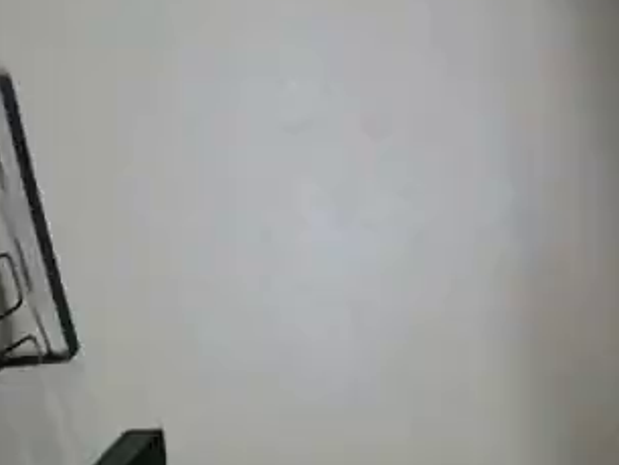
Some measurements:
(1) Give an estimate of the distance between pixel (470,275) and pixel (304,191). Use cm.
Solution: 14.1 cm
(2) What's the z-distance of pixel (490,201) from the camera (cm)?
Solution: 56.9 cm
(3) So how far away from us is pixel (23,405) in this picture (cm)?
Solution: 70.4 cm
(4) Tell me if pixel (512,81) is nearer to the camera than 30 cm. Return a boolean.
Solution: false
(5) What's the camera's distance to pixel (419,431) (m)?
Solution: 0.639 m
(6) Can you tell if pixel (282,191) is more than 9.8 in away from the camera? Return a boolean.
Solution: true
